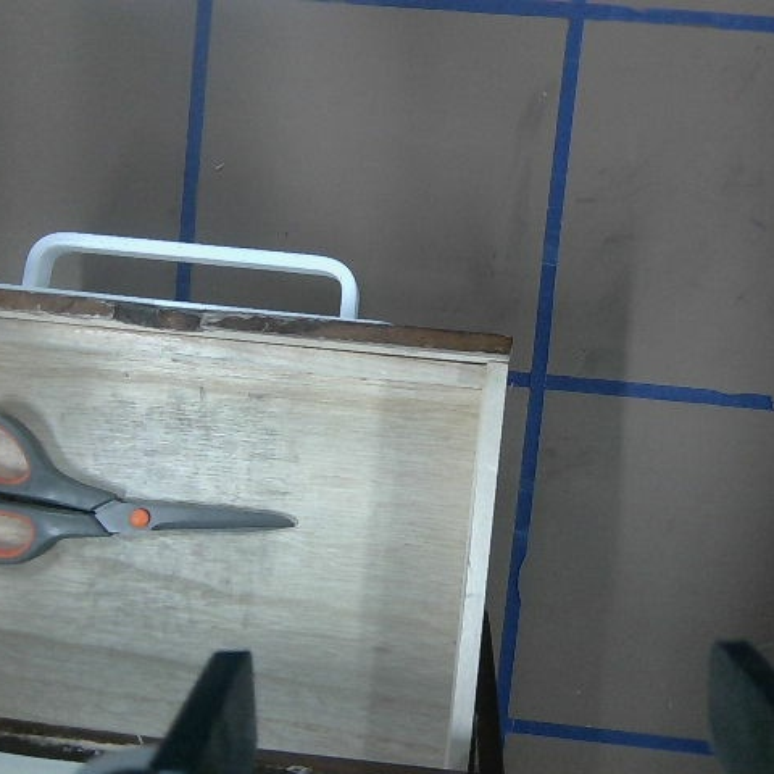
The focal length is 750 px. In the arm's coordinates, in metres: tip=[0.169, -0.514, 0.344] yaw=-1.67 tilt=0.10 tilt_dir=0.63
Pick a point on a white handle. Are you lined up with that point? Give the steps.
White handle: at (54, 245)
Spot straight below the gripper: (475, 501)
Offset right in the image ≈ -0.212 m
Offset up in the image ≈ 0.129 m
Image right, in the arm's axes = (cos(yaw), sin(yaw)) = (cos(-1.67), sin(-1.67)) = (-0.099, -0.995)
Image up, in the arm's axes = (-sin(yaw), cos(yaw)) = (0.995, -0.099)
Move = offset right × image right + offset up × image up = -0.212 × (-0.099, -0.995) + 0.129 × (0.995, -0.099) = (0.149, 0.198) m
Target = tip + move = (0.169, -0.514) + (0.149, 0.198) = (0.318, -0.316) m
Distance to move = √(0.149² + 0.198²) = 0.248 m
Lined up (within 0.02 m)? 0.248 ≥ 0.02, so no
